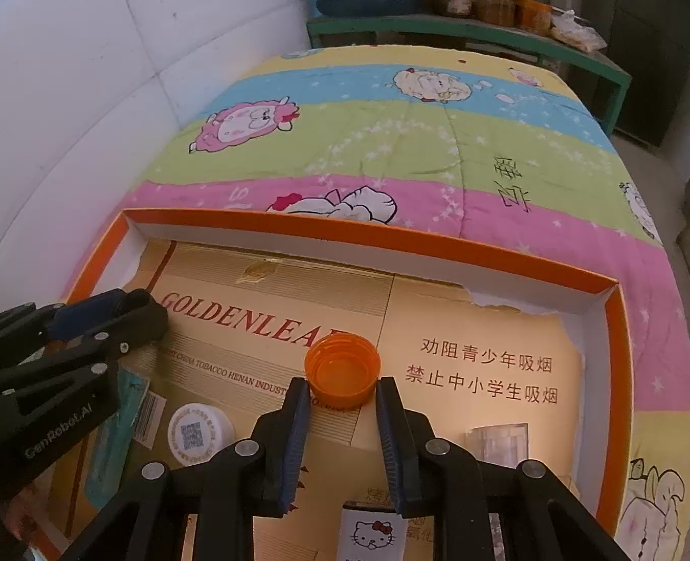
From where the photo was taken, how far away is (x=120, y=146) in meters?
0.250

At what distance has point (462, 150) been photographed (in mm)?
217

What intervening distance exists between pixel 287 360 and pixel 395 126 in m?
0.208

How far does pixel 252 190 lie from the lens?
0.215m

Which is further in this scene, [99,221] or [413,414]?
[99,221]

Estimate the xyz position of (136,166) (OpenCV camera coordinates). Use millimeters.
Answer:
(-228, -131, 278)

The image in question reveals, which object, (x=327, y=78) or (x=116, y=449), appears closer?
(x=116, y=449)

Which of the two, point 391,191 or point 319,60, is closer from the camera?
point 391,191

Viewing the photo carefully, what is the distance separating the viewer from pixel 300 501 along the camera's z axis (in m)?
0.103

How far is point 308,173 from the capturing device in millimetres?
218

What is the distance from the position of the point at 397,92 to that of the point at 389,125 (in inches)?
3.02

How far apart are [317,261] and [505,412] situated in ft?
0.390

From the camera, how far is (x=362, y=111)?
0.265 metres

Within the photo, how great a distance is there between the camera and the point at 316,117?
26.7 cm

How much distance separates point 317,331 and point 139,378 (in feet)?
0.311

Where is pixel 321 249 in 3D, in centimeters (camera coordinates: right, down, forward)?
(-1.2, -1.6, 15.9)

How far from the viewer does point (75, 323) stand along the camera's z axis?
126 millimetres
